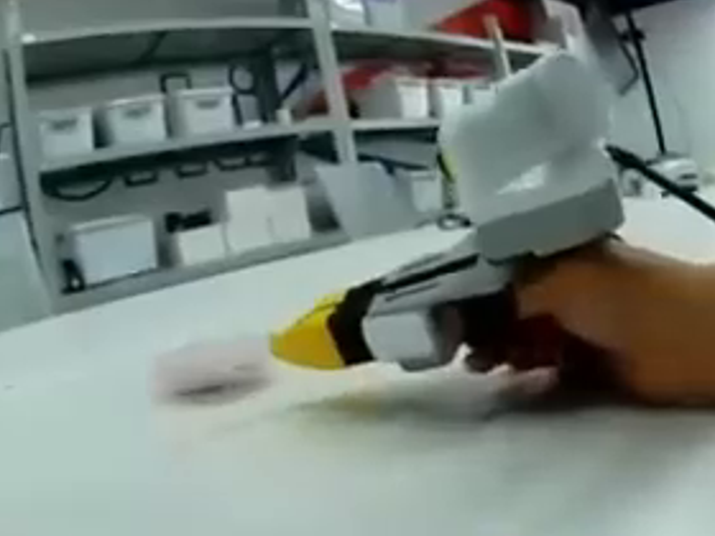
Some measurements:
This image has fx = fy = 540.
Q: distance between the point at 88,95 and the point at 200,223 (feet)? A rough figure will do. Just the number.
3
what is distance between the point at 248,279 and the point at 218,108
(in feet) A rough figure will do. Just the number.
6
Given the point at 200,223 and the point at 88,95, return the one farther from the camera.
point at 200,223
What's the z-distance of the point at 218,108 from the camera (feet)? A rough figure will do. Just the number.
8
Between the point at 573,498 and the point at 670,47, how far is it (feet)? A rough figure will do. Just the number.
19
